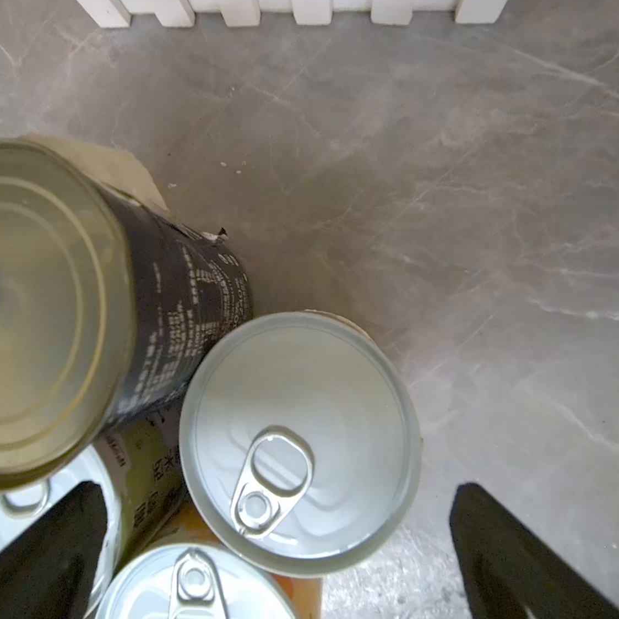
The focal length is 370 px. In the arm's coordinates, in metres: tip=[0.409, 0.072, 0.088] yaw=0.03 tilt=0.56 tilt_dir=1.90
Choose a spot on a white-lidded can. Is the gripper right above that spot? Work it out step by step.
White-lidded can: at (300, 445)
Going straight down, the gripper lands at: (286, 468)
Offset right in the picture ≈ 0.005 m
Offset up in the picture ≈ 0.008 m
Picture right, in the arm's axes = (cos(yaw), sin(yaw)) = (cos(0.03), sin(0.03)) = (1.000, 0.030)
Picture up, in the arm's axes = (-sin(yaw), cos(yaw)) = (-0.030, 1.000)
Move = offset right * picture right + offset up * picture up = 0.005 * (1.000, 0.030) + 0.008 * (-0.030, 1.000) = (0.005, 0.008) m
Goal = tip + move = (0.409, 0.072) + (0.005, 0.008) = (0.414, 0.080) m
Distance to move = sqrt(0.005^2 + 0.008^2) = 0.009 m
Lined up (within 0.02 m)? 0.009 < 0.02, so yes
